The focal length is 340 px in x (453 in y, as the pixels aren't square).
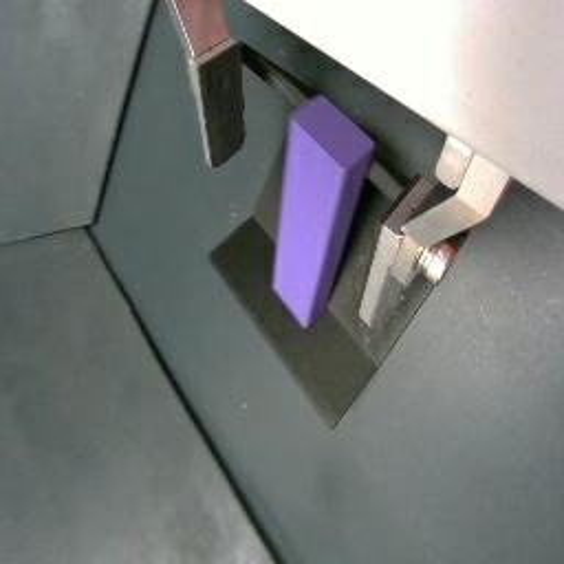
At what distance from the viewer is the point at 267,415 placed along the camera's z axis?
270 millimetres

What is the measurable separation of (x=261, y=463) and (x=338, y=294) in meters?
0.130

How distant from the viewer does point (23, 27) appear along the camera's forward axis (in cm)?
29.5

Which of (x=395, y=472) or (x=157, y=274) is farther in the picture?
(x=157, y=274)

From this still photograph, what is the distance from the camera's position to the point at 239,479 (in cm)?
29.3

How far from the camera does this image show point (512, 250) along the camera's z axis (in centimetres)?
17.4

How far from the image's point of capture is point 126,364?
328mm

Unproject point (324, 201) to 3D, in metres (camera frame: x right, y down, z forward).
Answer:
(0.022, -0.027, 0.152)

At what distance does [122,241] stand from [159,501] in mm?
194

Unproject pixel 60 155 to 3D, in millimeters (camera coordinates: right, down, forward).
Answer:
(-216, -96, 343)

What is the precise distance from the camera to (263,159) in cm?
25.2

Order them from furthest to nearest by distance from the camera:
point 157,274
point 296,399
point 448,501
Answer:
1. point 157,274
2. point 296,399
3. point 448,501

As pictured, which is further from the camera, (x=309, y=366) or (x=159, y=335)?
(x=159, y=335)

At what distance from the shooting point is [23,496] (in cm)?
29.0

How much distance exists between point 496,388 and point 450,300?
0.137 feet

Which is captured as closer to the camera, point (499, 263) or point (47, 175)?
point (499, 263)

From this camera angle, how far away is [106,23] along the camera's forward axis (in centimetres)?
29.6

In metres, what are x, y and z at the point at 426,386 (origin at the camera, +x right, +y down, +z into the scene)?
(0.089, 0.046, 0.202)

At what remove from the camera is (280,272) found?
210 mm

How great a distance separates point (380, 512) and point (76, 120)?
0.364 m

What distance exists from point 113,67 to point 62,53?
4.3 cm

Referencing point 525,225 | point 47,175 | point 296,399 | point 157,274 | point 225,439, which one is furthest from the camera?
point 47,175

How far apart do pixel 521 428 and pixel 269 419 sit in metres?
0.163
